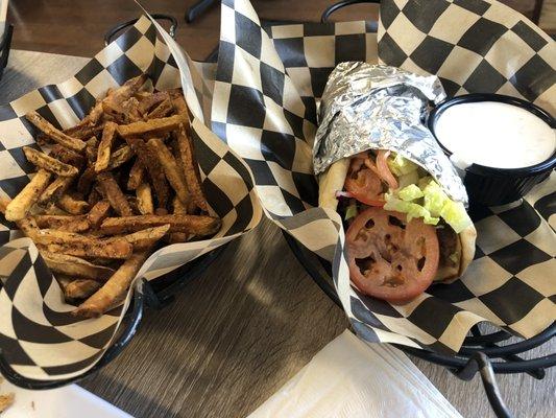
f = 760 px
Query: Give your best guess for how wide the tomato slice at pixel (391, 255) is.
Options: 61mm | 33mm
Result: 61mm
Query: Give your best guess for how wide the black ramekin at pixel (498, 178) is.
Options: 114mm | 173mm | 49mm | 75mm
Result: 75mm
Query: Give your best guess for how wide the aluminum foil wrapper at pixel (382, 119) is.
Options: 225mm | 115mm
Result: 115mm
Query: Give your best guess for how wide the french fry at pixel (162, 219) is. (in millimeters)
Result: 11mm.
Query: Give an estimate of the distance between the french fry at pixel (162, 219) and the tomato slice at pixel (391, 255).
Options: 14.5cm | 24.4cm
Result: 14.5cm
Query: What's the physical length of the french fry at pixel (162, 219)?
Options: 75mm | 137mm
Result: 75mm
